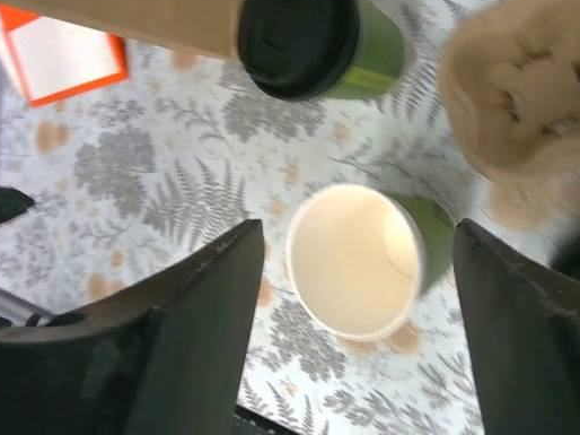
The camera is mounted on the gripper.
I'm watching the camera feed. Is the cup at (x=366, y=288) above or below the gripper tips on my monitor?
In the picture, the cup at (x=366, y=288) is below the gripper tips.
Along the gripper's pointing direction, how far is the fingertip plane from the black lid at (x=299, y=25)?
Still 16.3 cm.
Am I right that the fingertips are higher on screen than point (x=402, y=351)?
Yes.
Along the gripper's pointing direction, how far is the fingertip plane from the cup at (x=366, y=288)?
Still 5.9 cm.
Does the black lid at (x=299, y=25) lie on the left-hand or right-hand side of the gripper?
That's left.
